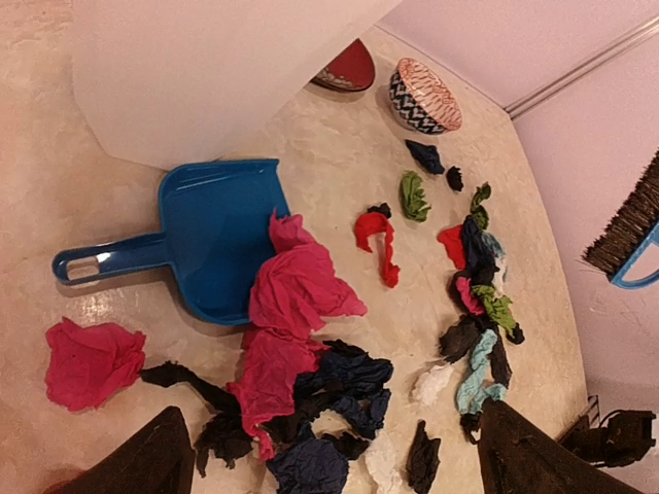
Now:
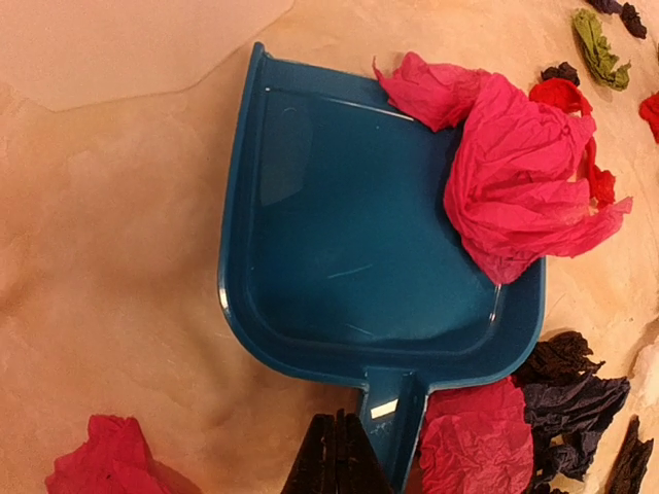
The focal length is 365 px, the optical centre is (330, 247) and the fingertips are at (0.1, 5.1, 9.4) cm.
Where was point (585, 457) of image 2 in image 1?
[373, 421]
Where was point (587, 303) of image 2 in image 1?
[377, 335]
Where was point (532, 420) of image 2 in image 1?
[331, 370]
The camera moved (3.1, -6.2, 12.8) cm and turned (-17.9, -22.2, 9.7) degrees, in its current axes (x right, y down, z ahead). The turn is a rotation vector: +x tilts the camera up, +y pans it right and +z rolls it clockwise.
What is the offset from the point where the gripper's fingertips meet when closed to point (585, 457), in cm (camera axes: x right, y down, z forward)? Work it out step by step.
Same point in image 1: (373, 421)
Lens distortion: too large to triangulate
Depth by eye ≈ 12.2 cm
Right of the camera ≈ 12.0 cm
Down from the camera ≈ 9.9 cm
From the fingertips = (right, down, depth) - fingertips = (12.0, 9.9, 12.2) - (0.1, 5.1, 9.4) = (11.9, 4.8, 2.8) cm
Between the fingers? no
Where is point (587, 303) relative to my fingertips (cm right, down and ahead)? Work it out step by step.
Same point in image 1: (377, 335)
Lens distortion: large, but it mostly cancels out here
With the camera's turn undone = (377, 335) rotated by (17.9, 22.2, -9.7) degrees = (541, 199)
Parallax in y = 199 - 303 = -104 px
Pixels from centre = 199 - 247 = -48 px
Depth = (focal length * move down - pixels from centre * move ahead) / parallax = (365 * (-6.2) - (-48) * 12.8) / (-104) = (-2263 - (-614.4)) / (-104) = -1648.6 / (-104) = 15.9 cm
Right of the camera ≈ 13.6 cm
Down from the camera ≈ 2.9 cm
From the fingertips = (right, down, depth) - fingertips = (13.6, 2.9, 15.9) - (0.1, 5.1, 9.4) = (13.5, -2.2, 6.5) cm
Between the fingers? no
